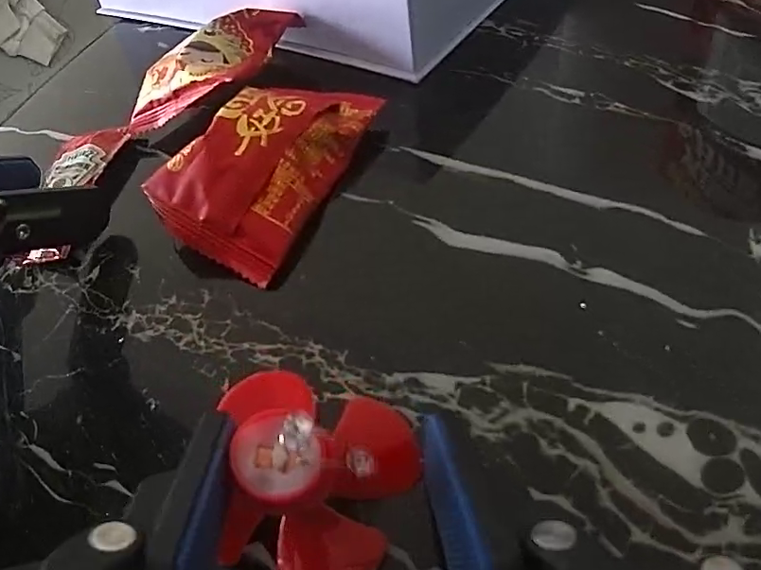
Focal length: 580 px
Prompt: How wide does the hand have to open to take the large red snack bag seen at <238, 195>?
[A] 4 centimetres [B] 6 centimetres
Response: A

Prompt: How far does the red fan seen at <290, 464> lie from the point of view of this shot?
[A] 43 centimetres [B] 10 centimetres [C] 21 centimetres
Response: B

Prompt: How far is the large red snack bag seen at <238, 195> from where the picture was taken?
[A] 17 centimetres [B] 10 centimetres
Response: A

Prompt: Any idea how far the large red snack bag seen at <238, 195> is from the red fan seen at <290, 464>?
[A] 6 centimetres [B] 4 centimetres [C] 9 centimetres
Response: C

